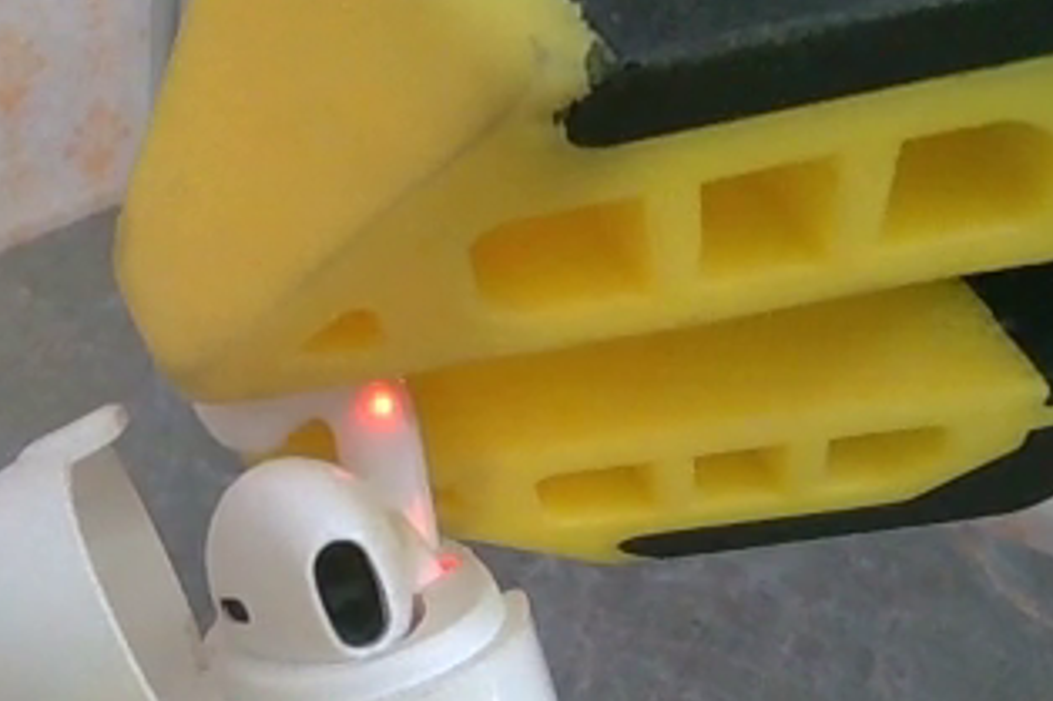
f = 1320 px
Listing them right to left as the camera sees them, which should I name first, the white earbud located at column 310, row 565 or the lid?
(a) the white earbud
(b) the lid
(a) the white earbud
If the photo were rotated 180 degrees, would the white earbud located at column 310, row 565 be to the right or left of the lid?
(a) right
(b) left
(b) left
